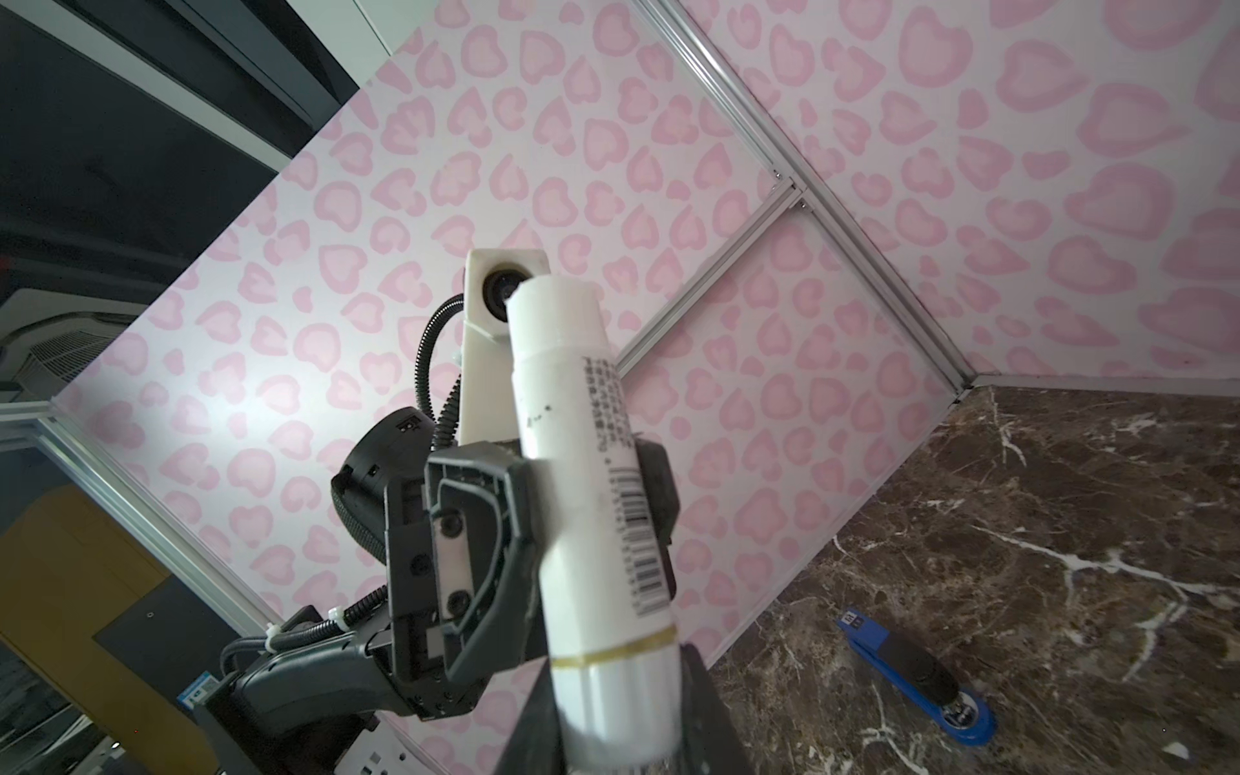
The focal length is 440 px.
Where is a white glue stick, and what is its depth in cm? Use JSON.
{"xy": [613, 647], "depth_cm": 7.1}
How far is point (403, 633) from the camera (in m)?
0.149
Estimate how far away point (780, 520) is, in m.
0.719
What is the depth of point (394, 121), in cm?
66.2
